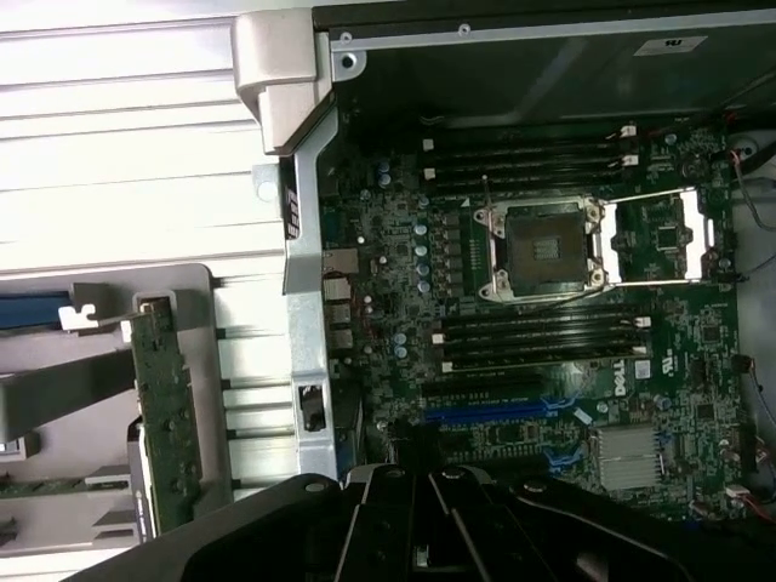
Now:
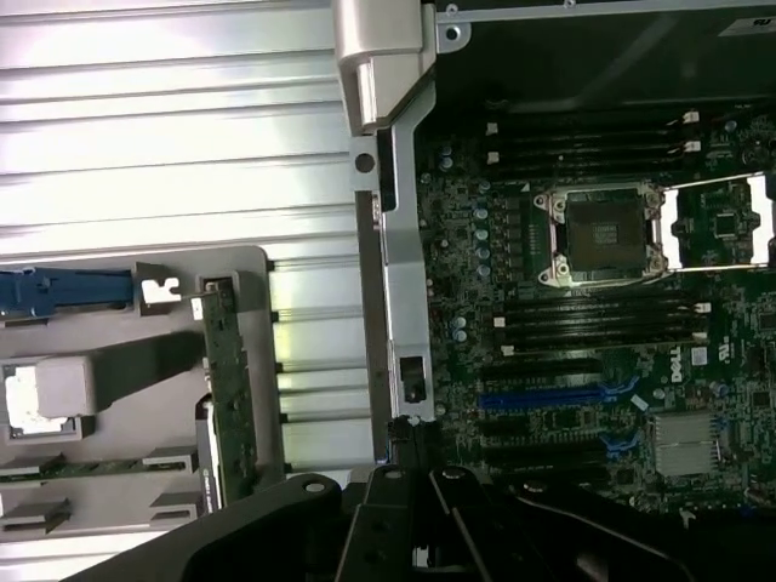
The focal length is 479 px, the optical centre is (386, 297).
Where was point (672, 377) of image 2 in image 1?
[616, 391]
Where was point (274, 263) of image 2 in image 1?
[220, 280]
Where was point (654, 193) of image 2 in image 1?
[594, 207]
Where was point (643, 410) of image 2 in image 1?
[587, 424]
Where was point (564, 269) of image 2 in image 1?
[505, 284]
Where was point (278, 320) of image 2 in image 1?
[224, 337]
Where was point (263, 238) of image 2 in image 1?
[208, 255]
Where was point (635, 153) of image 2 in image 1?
[576, 167]
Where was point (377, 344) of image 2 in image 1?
hidden
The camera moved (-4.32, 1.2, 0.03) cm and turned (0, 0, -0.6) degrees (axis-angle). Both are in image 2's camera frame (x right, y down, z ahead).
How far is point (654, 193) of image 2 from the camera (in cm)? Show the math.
Same point in image 1: (594, 207)
Lens distortion: small
With the camera's turn undone = (594, 207) rotated by (0, 0, 0.6) degrees = (595, 209)
Parallax in x = 595 - 654 = -59 px
Pixels from centre = 595 - 386 = 209 px
Depth = (focal length * move right - pixels from centre * move ahead) / parallax = (479 * (-4.32) - 209 * 0.03) / (-59) = (-2069.28 - 6.27) / (-59) = -2075.55 / (-59) = 35.2 cm
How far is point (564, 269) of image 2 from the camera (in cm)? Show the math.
Same point in image 1: (505, 284)
Lens distortion: small
With the camera's turn undone = (505, 284) rotated by (0, 0, 0.6) degrees = (505, 285)
Parallax in x = 505 - 564 = -59 px
Pixels from centre = 505 - 386 = 119 px
Depth = (focal length * move right - pixels from centre * move ahead) / parallax = (479 * (-4.32) - 119 * 0.03) / (-59) = (-2069.28 - 3.57) / (-59) = -2072.85 / (-59) = 35.1 cm
